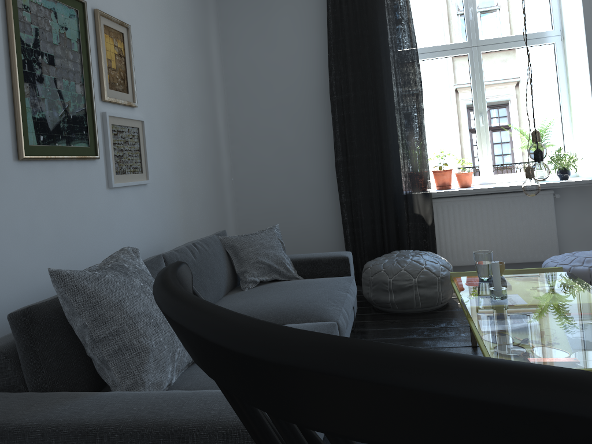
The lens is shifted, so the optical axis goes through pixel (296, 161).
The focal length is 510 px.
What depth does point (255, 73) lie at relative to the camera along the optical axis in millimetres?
4721

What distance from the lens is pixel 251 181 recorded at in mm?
4729

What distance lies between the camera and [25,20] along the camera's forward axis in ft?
7.21

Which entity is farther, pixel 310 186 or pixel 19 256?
pixel 310 186

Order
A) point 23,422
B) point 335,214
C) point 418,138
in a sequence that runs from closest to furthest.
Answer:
point 23,422, point 418,138, point 335,214

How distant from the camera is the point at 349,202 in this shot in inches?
174

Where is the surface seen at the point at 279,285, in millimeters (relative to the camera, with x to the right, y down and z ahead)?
(-99, 748, 3071)

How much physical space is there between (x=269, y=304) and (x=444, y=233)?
2300mm

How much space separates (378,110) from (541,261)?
1.86 meters

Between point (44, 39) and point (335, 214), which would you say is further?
point (335, 214)

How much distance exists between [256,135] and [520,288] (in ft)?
18.2

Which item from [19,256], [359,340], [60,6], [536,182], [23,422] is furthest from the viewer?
[60,6]

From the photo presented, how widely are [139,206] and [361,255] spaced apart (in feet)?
6.78

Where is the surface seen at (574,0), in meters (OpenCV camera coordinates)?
(2.36, -1.36, 4.31)

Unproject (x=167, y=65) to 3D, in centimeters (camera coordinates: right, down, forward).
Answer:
(-90, -67, 358)

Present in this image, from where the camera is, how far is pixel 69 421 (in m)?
1.30

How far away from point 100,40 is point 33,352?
1.72 metres

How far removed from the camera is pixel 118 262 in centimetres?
185

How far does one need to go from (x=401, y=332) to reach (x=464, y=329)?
1.26ft

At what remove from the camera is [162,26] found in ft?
11.7

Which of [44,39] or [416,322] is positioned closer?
[44,39]

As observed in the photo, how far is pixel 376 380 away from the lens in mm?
183

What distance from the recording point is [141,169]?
3072 millimetres
